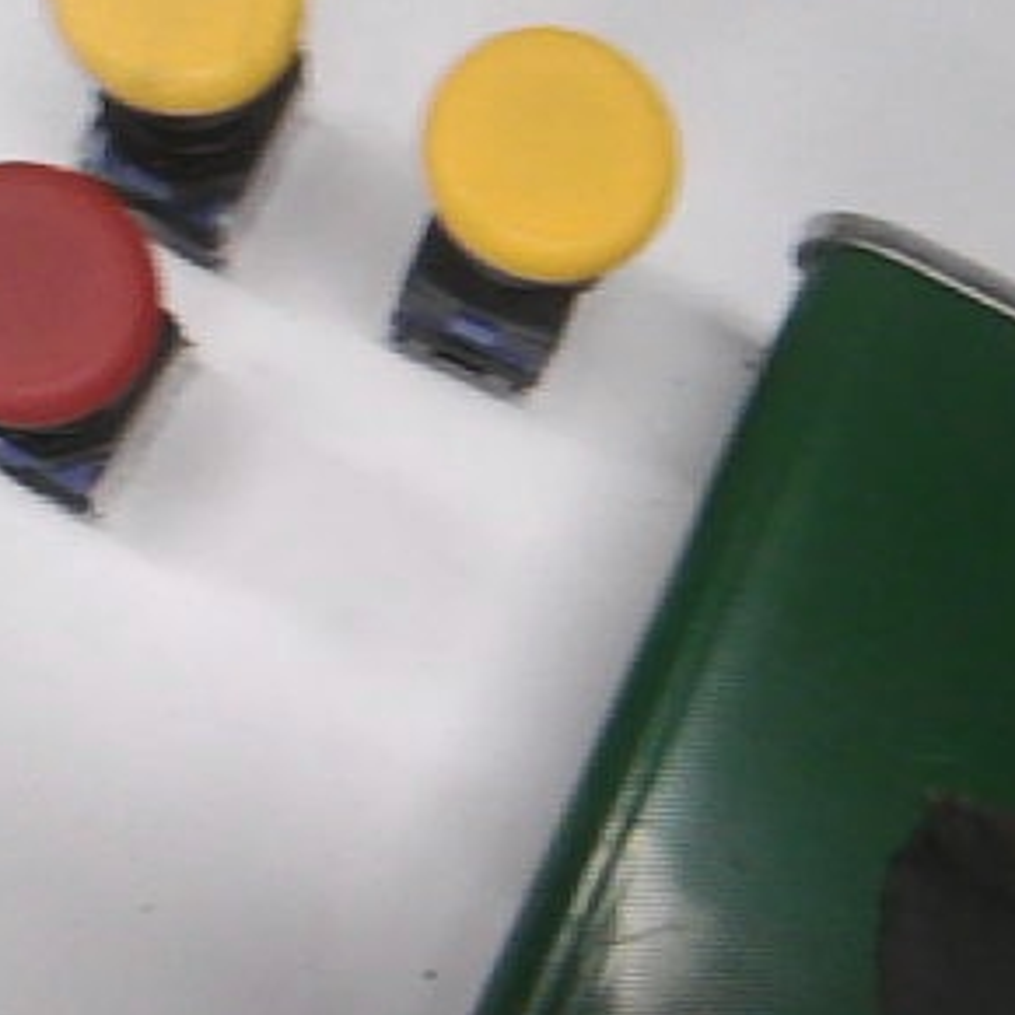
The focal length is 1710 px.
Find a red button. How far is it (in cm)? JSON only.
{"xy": [26, 288], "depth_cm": 24.3}
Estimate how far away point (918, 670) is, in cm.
25.1
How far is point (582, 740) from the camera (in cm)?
31.5
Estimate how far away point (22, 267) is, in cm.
24.4
